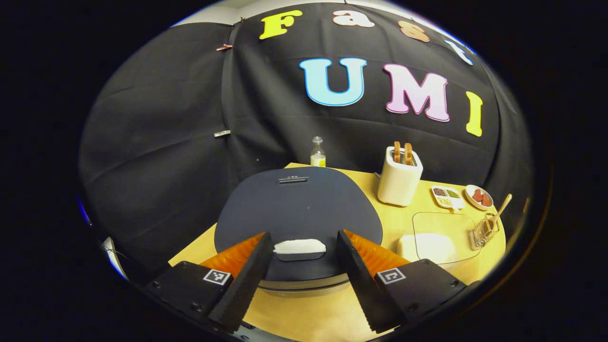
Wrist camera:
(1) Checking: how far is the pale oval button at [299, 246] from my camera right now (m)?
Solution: 0.138 meters
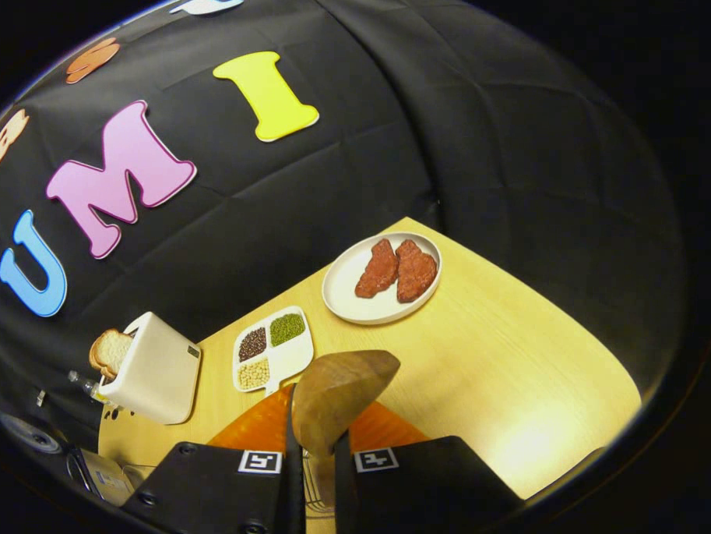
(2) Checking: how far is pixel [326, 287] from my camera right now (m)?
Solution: 0.446 meters
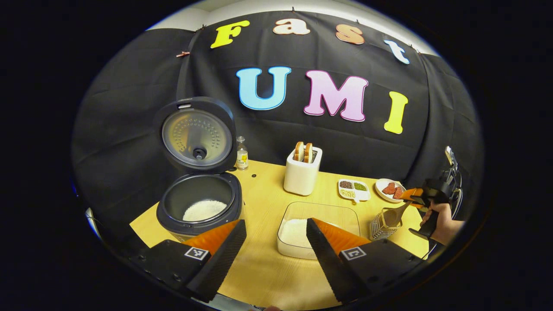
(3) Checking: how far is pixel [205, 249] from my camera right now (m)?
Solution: 0.072 meters
